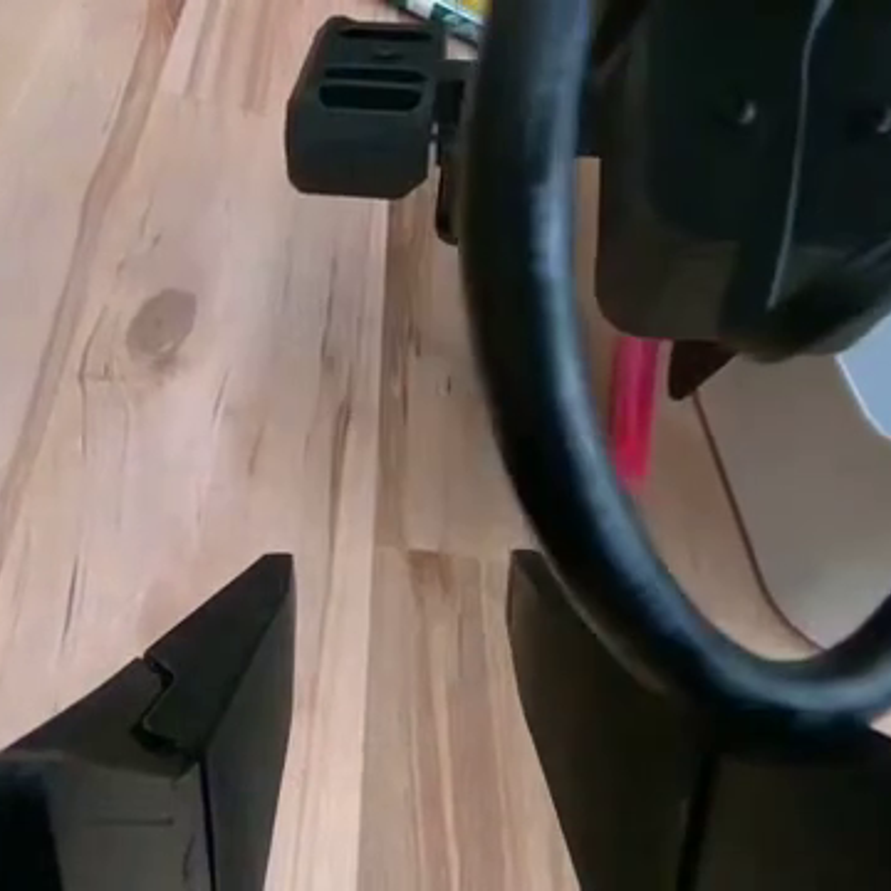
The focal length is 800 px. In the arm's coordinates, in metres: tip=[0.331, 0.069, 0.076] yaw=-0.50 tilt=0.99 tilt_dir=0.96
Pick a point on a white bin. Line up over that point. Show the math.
White bin: at (840, 429)
Spot straight below the gripper: (317, 749)
Gap right in the image ≈ 0.124 m
Gap up in the image ≈ 0.073 m
Image right, in the arm's axes = (cos(yaw), sin(yaw)) = (cos(-0.50), sin(-0.50)) = (0.878, -0.479)
Image up, in the arm's axes = (-sin(yaw), cos(yaw)) = (0.479, 0.878)
Move = gap right * image right + gap up * image up = 0.124 * (0.878, -0.479) + 0.073 * (0.479, 0.878) = (0.144, 0.005) m
New position = tip + move = (0.331, 0.069) + (0.144, 0.005) = (0.475, 0.074) m
Length of the move = sqrt(0.144^2 + 0.005^2) = 0.144 m
Already lined up (within 0.02 m)? 0.144 >= 0.02, so no
